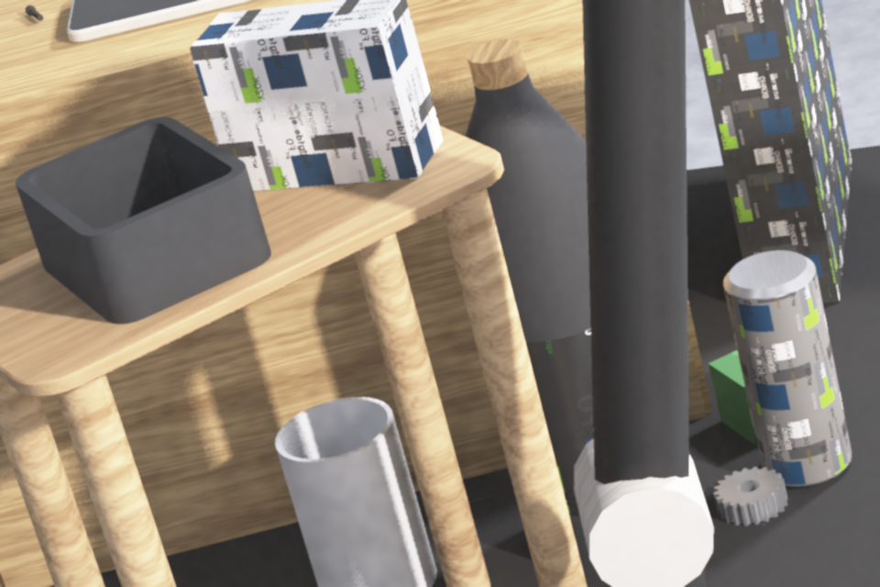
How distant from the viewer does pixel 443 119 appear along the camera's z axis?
5.290 ft

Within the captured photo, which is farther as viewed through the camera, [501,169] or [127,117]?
[127,117]

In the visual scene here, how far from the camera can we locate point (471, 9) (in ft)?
5.200

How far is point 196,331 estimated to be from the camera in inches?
65.17

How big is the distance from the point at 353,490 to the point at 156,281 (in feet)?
0.967

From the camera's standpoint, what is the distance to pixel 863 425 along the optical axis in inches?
65.46

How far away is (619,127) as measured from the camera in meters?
1.222

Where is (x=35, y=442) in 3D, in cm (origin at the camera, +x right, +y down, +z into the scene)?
(-20.7, 7.6, 141.5)

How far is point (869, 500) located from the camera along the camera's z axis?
1588 millimetres

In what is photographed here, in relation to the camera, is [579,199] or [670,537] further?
[579,199]

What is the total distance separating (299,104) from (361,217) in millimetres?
70

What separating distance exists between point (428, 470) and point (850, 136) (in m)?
2.115

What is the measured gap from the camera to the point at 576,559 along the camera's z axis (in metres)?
1.469

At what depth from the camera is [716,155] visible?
11.881 feet

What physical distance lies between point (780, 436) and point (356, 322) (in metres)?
0.264

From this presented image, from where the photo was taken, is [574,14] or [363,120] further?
[574,14]

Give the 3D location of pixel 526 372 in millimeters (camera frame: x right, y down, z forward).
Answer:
(44, 41, 1417)
